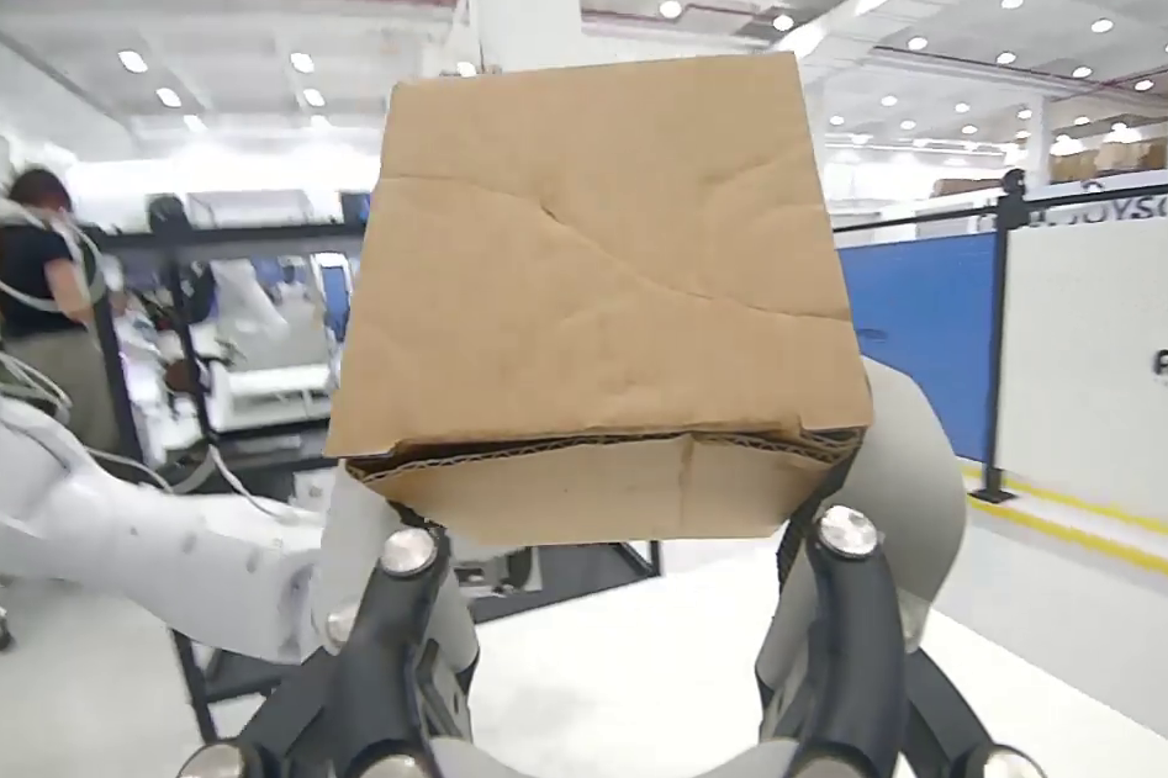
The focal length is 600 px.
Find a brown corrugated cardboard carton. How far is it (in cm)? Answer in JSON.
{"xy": [603, 331], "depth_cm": 8.8}
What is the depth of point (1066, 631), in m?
1.505
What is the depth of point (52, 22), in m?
4.791
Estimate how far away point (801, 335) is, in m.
0.087
